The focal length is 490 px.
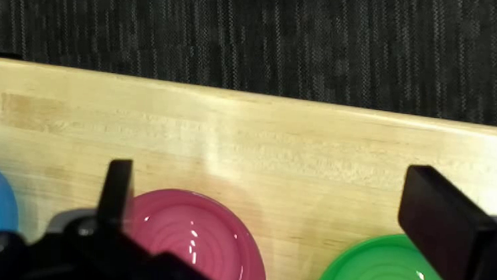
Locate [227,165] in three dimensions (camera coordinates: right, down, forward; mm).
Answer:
(-16, 19, 366)

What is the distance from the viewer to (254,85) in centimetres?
131.7

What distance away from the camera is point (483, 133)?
356 mm

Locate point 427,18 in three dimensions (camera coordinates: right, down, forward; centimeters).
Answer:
(43.7, -30.2, 128.1)

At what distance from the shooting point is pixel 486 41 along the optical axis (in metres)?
1.274

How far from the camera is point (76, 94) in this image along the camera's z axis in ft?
1.199

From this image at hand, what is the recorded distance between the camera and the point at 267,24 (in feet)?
4.293

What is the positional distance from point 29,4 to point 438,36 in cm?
110.6

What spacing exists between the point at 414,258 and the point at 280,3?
1.043 meters

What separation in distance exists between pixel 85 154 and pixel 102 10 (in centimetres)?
107.8

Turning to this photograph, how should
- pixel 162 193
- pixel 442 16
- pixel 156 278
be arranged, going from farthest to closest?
pixel 442 16 > pixel 162 193 > pixel 156 278

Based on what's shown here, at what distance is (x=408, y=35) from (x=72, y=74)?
108.3 centimetres

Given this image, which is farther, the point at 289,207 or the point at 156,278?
the point at 289,207

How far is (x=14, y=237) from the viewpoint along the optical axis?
4.06 inches

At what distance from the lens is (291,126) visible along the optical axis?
363 mm

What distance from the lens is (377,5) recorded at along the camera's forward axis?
50.67 inches

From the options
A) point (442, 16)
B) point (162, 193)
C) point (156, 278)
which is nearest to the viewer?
point (156, 278)

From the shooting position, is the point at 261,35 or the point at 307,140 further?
the point at 261,35

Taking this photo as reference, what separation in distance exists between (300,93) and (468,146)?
96.1cm

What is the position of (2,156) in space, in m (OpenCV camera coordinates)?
(-0.197, 0.013, 0.371)

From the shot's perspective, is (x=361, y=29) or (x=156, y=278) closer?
(x=156, y=278)

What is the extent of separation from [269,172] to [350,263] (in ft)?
0.278

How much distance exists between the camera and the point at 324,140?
0.363m
